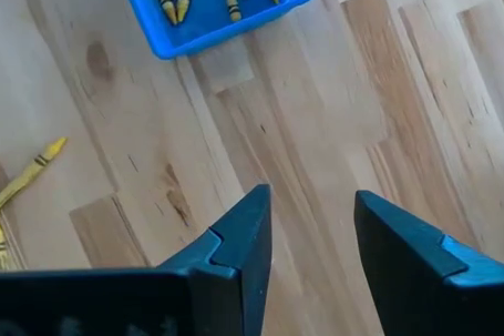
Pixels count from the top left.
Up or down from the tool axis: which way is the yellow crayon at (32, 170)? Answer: Shift down.
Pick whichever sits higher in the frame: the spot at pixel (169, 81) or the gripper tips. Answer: In the frame, the spot at pixel (169, 81) appears higher than the gripper tips.
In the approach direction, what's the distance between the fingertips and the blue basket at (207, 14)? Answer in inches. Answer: The blue basket at (207, 14) is 8.2 in ahead.
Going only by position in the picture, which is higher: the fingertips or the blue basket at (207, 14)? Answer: The blue basket at (207, 14) is higher in the picture.
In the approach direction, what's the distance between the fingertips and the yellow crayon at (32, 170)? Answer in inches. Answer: The yellow crayon at (32, 170) is 6.1 in ahead.
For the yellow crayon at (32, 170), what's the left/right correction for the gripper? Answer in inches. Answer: 8.2 in left, roughly.
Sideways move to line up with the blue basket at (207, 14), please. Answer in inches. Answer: My estimate is 3.0 in left.
